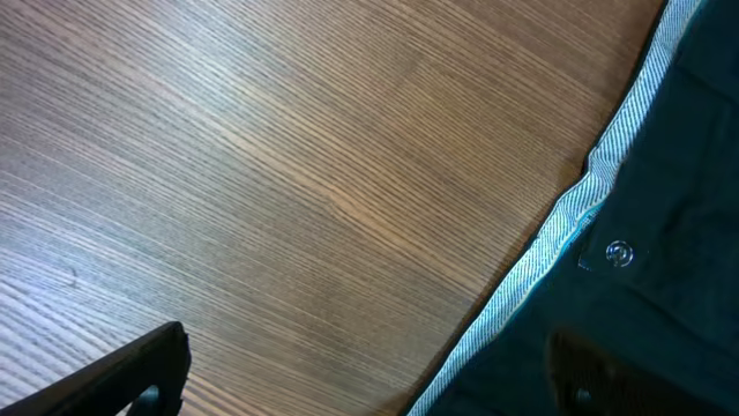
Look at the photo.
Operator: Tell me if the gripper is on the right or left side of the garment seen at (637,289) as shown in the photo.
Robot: left
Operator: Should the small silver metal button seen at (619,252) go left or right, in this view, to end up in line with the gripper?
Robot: left
